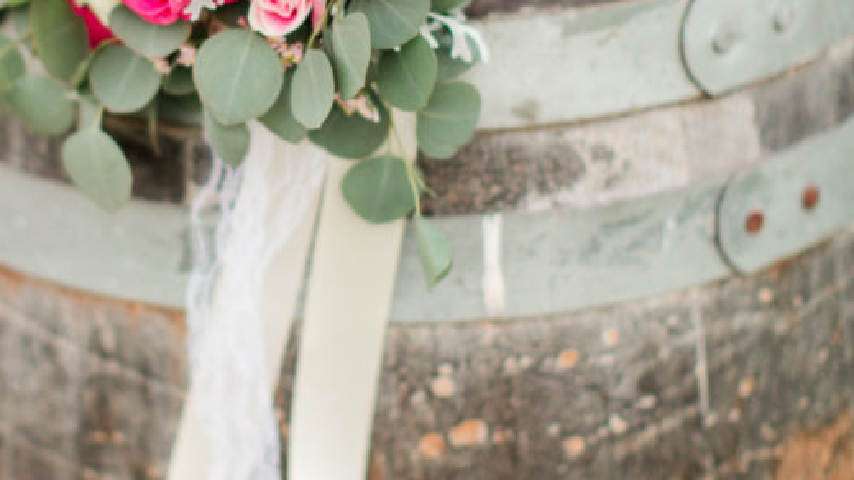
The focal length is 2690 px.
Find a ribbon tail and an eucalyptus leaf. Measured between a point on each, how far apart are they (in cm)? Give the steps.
Ribbon tail: at (191, 446), depth ≈ 141.3 cm
Eucalyptus leaf: at (237, 74), depth ≈ 132.0 cm
Gap in the image plane ≈ 19.7 cm
Depth gap = 141.3 - 132.0 = 9.3 cm
Straight-line distance = sqrt(gap in the image plane^2 + depth gap^2) = sqrt(19.7^2 + 9.3^2) = 21.8 cm
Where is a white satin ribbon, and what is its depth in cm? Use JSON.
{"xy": [342, 396], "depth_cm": 138.9}
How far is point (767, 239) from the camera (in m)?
1.430
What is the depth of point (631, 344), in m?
1.409
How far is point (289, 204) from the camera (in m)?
1.391
